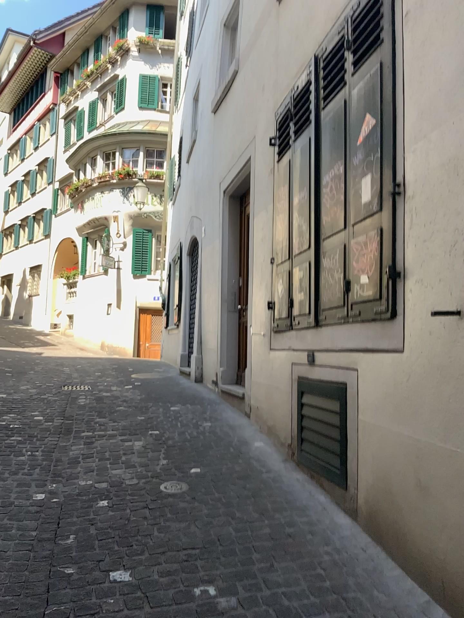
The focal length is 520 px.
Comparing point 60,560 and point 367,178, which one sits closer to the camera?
point 60,560

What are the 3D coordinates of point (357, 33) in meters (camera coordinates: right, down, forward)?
(0.77, -1.70, 3.21)

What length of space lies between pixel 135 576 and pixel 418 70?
270cm

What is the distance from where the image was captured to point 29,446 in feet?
14.0

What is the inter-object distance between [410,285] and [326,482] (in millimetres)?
1588

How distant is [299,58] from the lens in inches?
164

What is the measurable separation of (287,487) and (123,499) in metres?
1.08

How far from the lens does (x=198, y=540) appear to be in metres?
2.72

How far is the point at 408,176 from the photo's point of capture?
2.48 m

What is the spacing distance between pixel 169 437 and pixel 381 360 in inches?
98.5

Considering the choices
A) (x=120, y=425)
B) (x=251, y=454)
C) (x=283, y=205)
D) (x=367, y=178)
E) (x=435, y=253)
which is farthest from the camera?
(x=120, y=425)

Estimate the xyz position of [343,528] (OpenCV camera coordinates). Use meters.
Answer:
(0.61, 1.23, 2.87)

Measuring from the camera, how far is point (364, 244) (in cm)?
298

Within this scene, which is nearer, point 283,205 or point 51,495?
point 51,495

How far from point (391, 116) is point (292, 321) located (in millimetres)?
1905

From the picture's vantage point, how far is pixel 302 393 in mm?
3910

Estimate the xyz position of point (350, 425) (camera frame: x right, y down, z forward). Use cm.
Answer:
(70, 70, 309)

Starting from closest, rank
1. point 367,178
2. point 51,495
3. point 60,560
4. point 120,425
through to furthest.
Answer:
point 60,560
point 367,178
point 51,495
point 120,425

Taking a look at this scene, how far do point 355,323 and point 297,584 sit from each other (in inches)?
57.3

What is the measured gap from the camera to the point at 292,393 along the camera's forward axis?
160 inches

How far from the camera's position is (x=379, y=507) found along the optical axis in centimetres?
270

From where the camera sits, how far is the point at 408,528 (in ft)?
7.95
